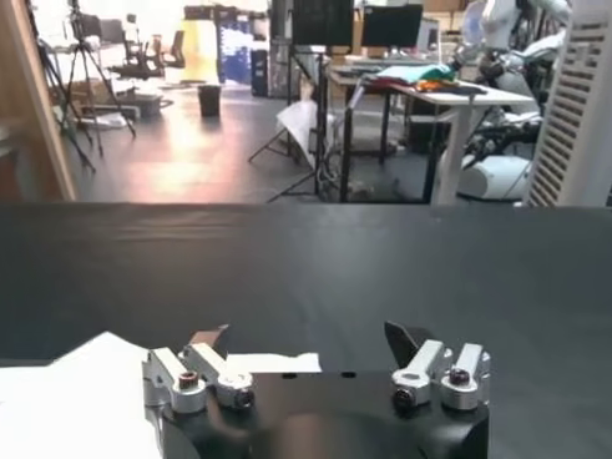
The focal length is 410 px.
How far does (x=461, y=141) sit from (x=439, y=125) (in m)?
0.684

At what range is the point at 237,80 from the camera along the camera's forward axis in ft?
19.916

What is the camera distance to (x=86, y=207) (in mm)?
550

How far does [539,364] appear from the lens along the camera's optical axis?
0.315 m

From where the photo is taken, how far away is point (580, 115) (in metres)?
1.042

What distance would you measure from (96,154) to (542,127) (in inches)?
134.11

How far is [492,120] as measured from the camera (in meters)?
1.857

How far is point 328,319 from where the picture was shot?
356mm

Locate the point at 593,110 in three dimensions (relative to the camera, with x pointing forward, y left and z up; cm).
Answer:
(96.5, -66.2, 27.4)

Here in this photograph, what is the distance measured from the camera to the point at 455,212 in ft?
1.832

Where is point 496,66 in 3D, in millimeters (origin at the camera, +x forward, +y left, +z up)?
(2264, -1032, 881)

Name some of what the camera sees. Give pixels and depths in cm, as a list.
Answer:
- white fabric (28,387): 28.0 cm

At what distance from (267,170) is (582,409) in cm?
305.3

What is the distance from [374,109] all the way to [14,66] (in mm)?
3601

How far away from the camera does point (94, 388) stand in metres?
0.281

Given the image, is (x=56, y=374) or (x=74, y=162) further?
(x=74, y=162)

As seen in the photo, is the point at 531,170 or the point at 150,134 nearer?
the point at 531,170
